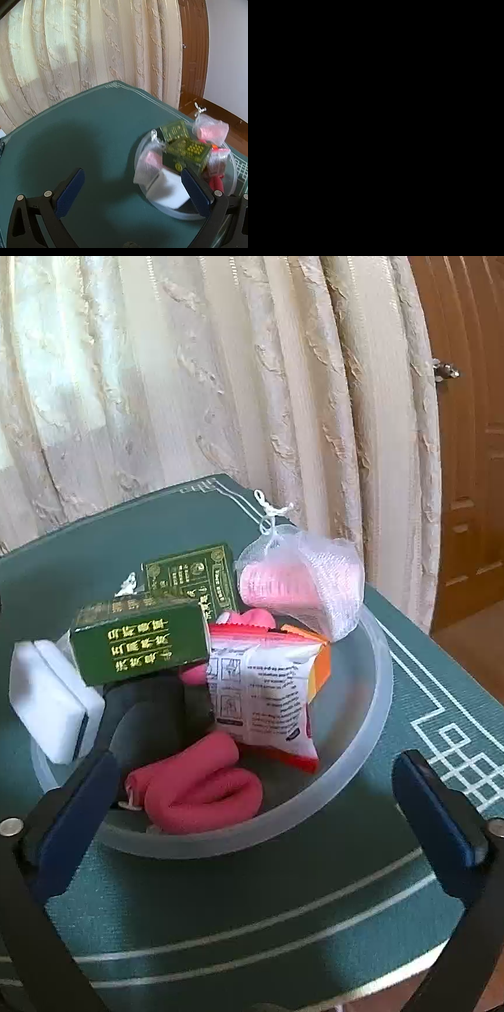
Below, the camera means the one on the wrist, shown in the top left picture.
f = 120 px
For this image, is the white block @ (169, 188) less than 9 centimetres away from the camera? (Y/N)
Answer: N
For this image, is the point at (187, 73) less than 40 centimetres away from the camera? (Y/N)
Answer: N
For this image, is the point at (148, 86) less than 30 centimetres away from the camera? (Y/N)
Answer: N
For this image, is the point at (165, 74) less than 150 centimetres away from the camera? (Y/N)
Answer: Y
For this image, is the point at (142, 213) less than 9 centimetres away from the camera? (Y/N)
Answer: N
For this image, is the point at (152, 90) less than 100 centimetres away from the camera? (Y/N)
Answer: Y
